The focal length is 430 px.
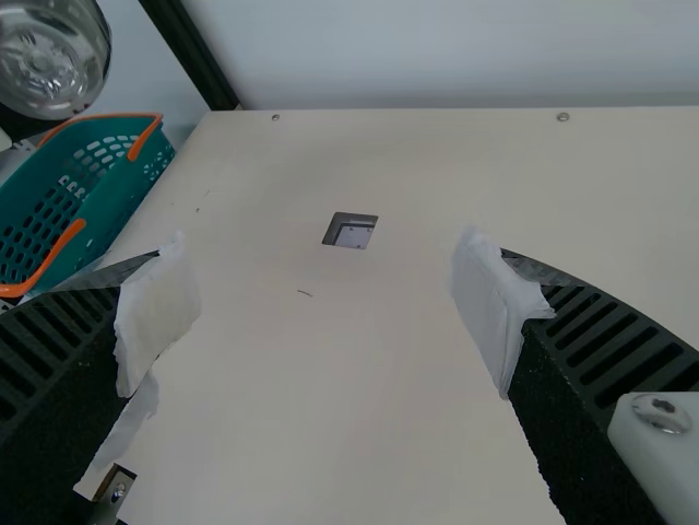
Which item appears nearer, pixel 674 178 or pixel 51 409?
pixel 51 409

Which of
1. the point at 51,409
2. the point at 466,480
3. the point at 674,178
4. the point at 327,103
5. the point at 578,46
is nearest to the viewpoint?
the point at 51,409

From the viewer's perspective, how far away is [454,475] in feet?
1.179

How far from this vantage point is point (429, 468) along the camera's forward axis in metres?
0.368

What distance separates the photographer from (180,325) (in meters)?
0.105

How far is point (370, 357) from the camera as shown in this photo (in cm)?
43.8

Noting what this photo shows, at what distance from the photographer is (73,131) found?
839 millimetres

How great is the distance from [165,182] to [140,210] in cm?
6.3

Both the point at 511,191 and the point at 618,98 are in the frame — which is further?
the point at 618,98

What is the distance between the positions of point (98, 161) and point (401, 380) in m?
0.802

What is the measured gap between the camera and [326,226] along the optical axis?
0.550m

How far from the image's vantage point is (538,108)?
545 millimetres

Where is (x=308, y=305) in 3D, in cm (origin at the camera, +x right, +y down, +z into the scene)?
(-4.8, 5.0, 49.5)

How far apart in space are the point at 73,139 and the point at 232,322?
609 millimetres

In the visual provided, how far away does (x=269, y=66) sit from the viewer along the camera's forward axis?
0.713 metres

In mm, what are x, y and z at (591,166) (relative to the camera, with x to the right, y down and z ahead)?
(267, -106, 472)

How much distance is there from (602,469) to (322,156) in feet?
1.954

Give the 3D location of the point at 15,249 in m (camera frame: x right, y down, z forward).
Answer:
(-0.608, -0.022, 0.769)

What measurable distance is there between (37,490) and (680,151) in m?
0.572

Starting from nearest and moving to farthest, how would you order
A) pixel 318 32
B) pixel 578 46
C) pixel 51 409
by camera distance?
pixel 51 409 < pixel 578 46 < pixel 318 32

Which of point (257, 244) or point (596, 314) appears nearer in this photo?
point (596, 314)

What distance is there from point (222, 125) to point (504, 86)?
46.8 centimetres

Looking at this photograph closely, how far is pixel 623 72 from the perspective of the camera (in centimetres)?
51.6
